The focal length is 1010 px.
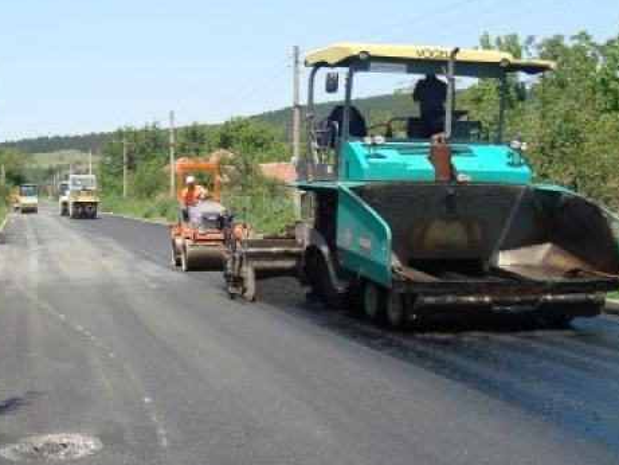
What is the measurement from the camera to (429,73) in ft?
42.6

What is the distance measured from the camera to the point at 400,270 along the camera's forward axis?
11.5 metres

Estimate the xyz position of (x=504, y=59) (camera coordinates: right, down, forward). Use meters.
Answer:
(2.52, -2.24, 13.26)

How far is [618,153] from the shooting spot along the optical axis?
2667 centimetres

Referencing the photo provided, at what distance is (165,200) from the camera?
5972cm

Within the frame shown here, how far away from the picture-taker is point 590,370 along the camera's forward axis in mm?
9373

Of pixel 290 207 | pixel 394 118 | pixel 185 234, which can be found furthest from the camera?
pixel 290 207

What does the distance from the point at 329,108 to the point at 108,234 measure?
86.7 ft

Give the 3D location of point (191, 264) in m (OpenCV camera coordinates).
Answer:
(-2.49, 0.67, 21.11)

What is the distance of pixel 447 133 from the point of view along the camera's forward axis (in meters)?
12.7

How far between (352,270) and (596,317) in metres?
3.12

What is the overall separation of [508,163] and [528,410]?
17.9 feet

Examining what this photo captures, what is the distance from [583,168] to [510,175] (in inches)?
501

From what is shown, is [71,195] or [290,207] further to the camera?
[71,195]

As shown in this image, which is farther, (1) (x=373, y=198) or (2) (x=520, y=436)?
(1) (x=373, y=198)

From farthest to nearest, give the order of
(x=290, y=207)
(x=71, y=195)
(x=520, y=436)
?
(x=71, y=195), (x=290, y=207), (x=520, y=436)

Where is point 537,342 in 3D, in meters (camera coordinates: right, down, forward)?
(2.41, 1.16, 10.99)

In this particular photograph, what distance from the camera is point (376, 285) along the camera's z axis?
41.1 feet

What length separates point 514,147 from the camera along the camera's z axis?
13.0m

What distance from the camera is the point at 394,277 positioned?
11.1 m

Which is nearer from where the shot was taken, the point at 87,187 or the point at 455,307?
the point at 455,307

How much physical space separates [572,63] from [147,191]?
109 ft

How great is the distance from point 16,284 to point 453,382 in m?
11.7
